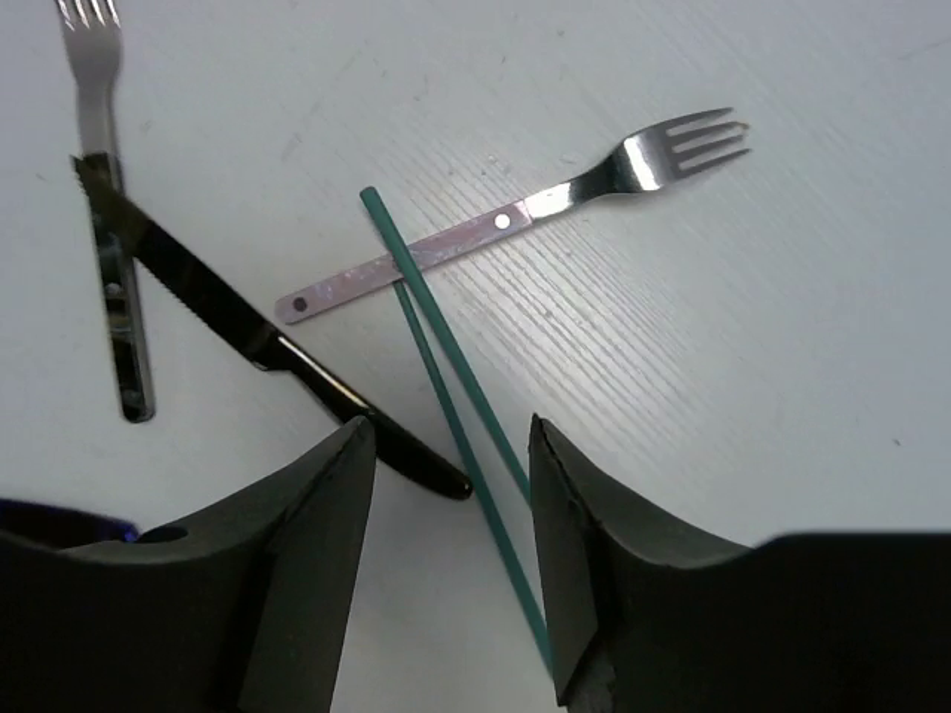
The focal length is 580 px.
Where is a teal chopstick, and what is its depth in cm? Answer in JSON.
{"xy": [372, 199], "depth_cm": 24.7}
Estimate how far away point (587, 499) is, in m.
0.091
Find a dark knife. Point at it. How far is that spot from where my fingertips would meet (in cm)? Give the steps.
Where the fingertips would meet: at (451, 430), depth: about 14.9 cm
Dark knife: at (170, 260), depth: about 24.6 cm
Ahead = object depth - fingertip depth = 24.6 - 14.9 = 9.7 cm
Right of the fingertips: about -12.4 cm
Down from the fingertips: about -6.1 cm
Straight-line distance = sqrt(ahead^2 + right^2 + down^2) = sqrt(9.7^2 + (-12.4)^2 + (-6.1)^2) = 16.9 cm
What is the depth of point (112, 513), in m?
0.258
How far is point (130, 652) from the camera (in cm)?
5.0
